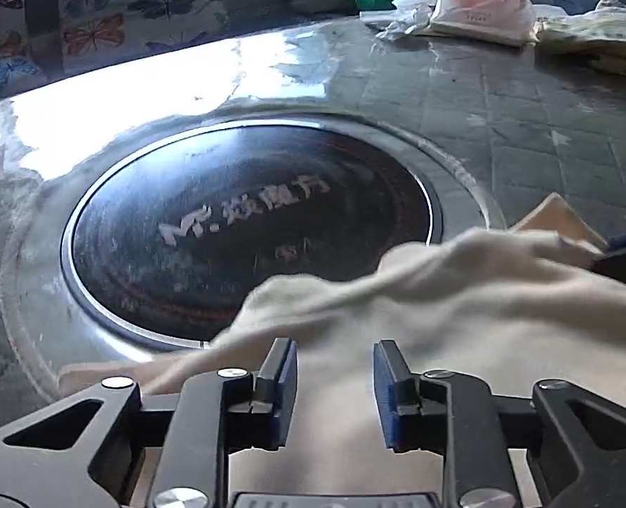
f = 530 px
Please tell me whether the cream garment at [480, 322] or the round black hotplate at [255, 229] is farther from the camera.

Farther: the round black hotplate

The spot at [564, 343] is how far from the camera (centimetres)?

Estimated at 20.3 cm.

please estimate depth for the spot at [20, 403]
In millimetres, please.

About 213 mm from the camera.

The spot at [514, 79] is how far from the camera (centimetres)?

Depth: 49.3 cm.

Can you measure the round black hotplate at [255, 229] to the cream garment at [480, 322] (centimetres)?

Close to 15.0 cm.

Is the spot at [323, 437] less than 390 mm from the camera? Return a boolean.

true

